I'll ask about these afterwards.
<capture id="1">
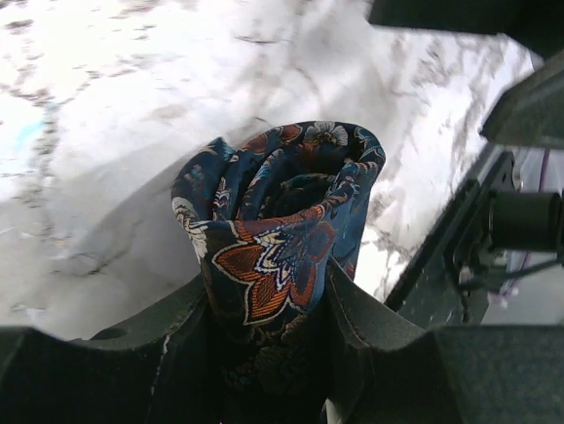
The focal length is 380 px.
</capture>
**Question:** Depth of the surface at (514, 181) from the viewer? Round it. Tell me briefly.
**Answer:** Approximately 0.45 metres.

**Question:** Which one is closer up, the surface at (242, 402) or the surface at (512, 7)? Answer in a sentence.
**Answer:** The surface at (242, 402) is closer.

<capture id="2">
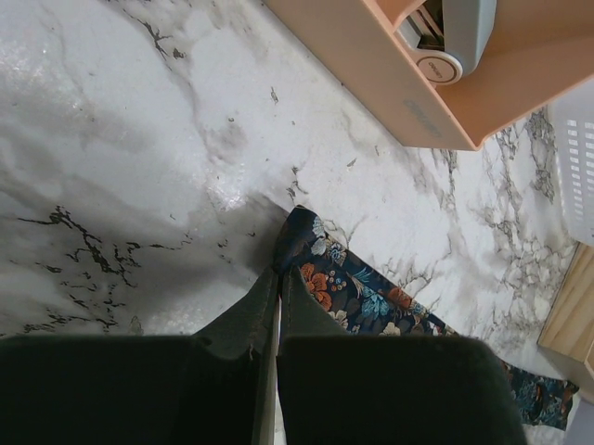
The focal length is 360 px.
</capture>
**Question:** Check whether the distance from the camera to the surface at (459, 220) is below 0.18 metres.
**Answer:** Nope.

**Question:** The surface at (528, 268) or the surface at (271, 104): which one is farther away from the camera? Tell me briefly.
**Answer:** Farther: the surface at (528, 268)

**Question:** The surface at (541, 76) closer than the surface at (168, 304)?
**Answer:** Nope.

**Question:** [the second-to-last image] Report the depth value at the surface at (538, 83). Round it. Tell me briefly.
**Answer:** About 0.09 metres.

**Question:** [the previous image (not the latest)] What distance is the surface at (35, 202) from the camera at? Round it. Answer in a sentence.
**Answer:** Its depth is about 0.13 metres.

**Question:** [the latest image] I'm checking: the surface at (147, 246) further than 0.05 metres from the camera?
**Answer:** Yep.

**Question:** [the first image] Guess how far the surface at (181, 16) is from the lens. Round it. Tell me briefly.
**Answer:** 0.16 metres or so.

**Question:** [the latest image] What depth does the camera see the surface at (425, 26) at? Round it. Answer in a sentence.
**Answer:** It's roughly 0.17 metres from the lens.

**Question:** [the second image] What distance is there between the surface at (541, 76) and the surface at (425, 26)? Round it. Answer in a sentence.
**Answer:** I'd say 0.06 metres.

